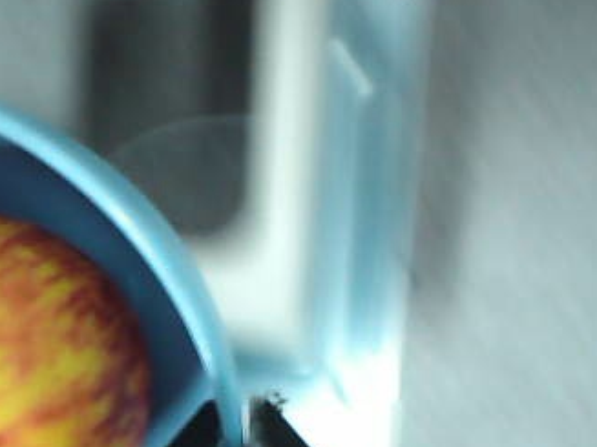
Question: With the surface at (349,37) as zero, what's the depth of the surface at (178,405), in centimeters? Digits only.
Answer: -7.8

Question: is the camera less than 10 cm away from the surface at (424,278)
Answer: no

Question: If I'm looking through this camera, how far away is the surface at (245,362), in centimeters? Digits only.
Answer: 24.0

